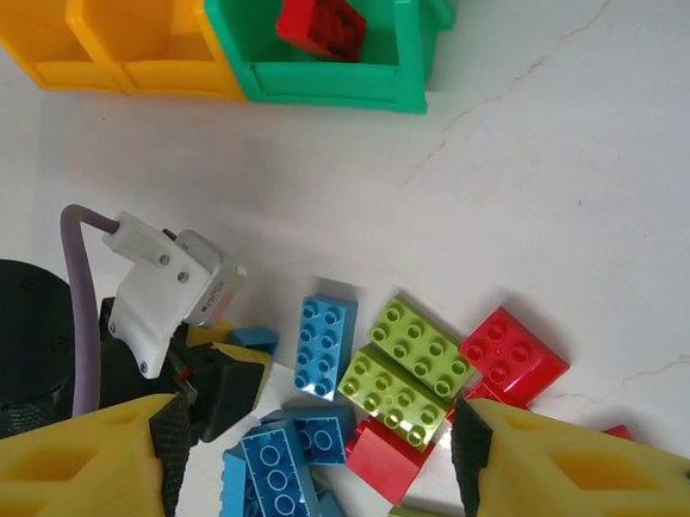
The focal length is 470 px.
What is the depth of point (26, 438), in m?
0.07
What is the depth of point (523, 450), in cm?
6.8
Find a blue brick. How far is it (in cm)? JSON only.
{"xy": [325, 343], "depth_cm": 30.1}
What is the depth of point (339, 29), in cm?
27.1
